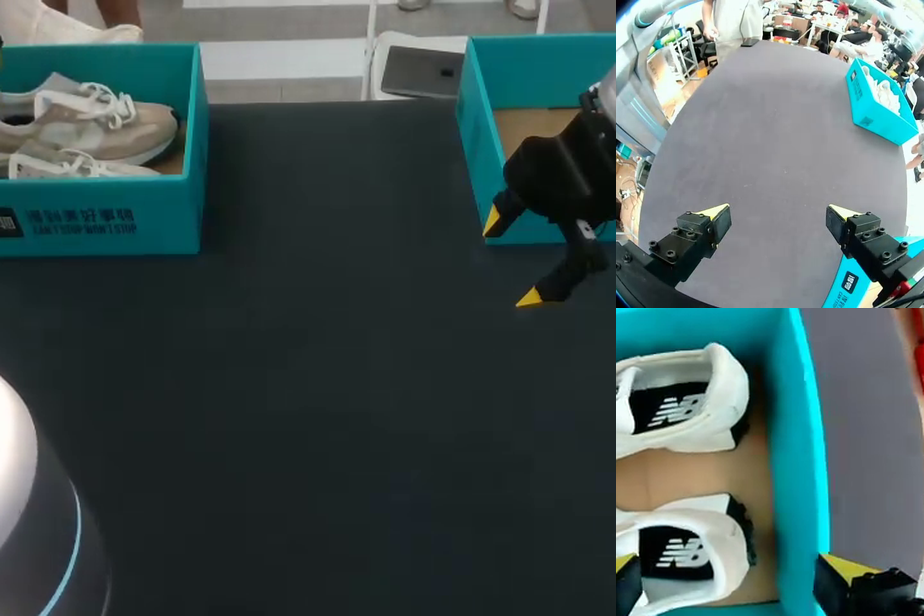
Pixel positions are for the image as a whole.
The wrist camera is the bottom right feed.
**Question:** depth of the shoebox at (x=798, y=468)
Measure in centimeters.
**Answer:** ~19.2 centimeters

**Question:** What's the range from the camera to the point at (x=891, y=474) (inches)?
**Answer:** ~12.9 inches

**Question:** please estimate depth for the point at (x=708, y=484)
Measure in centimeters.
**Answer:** ~27.8 centimeters

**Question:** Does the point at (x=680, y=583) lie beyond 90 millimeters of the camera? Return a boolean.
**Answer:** true

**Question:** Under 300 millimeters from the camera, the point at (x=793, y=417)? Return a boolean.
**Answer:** true

